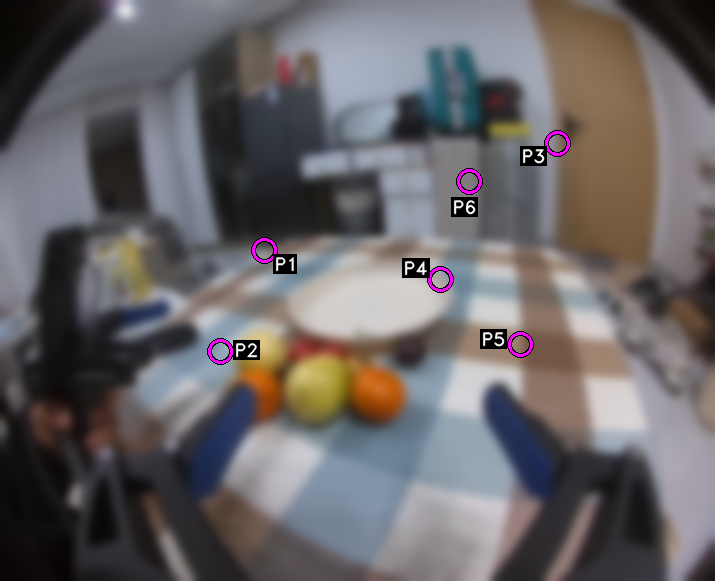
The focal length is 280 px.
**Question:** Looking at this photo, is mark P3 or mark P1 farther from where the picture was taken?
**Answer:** mark P1

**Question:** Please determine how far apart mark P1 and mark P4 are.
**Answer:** 269.7 centimetres

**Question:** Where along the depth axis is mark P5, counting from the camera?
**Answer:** 25.8 centimetres

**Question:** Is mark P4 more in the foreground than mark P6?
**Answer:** yes

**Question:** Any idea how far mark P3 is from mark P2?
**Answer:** 254.5 centimetres

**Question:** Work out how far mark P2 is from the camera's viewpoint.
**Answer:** 29.6 centimetres

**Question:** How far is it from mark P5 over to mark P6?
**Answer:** 156.9 centimetres

